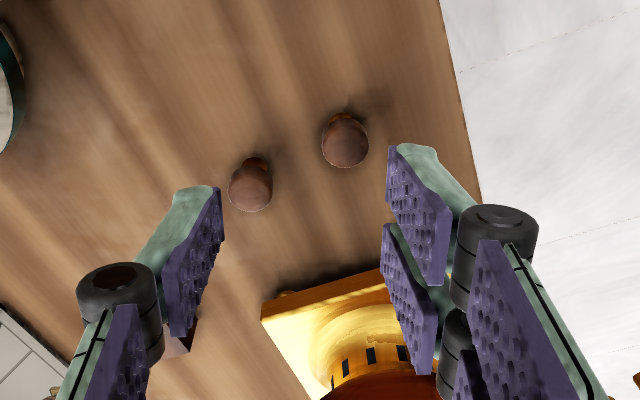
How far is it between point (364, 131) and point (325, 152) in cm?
2.6

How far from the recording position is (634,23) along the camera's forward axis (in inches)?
38.97

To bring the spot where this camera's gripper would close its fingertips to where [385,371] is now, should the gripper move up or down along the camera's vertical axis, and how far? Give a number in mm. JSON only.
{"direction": "down", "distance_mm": 98}

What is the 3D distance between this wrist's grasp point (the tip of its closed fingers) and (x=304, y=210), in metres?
0.203

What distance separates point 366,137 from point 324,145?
0.025m

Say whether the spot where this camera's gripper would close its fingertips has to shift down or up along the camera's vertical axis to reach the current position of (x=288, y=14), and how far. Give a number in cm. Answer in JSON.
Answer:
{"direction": "up", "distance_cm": 11.5}

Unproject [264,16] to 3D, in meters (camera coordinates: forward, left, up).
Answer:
(0.259, 0.031, 0.103)

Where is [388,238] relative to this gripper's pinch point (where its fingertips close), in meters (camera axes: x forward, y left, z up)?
(0.012, -0.026, -0.001)

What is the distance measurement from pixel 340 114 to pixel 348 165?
3.6 centimetres

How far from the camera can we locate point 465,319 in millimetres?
102

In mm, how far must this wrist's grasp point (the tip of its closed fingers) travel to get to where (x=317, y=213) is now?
205

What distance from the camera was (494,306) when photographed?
71 millimetres

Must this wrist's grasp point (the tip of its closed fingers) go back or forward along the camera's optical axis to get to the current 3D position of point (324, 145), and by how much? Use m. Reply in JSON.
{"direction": "forward", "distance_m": 0.139}

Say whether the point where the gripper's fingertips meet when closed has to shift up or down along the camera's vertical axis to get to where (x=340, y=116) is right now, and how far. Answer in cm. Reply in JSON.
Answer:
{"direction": "up", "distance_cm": 6.3}

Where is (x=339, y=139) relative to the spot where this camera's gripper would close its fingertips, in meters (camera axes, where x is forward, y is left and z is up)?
(0.135, -0.016, 0.046)

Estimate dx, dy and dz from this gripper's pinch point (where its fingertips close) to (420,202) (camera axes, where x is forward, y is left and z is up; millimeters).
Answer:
(-25, -27, 10)

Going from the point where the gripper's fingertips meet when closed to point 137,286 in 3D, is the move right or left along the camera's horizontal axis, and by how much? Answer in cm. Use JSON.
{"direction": "left", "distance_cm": 3.2}

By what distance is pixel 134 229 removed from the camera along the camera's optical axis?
337 mm

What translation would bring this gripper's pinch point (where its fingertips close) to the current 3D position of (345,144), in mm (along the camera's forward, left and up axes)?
(136, -19, 43)

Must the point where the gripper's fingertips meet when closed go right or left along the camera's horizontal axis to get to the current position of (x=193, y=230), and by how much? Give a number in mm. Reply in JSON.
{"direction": "left", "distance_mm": 27}
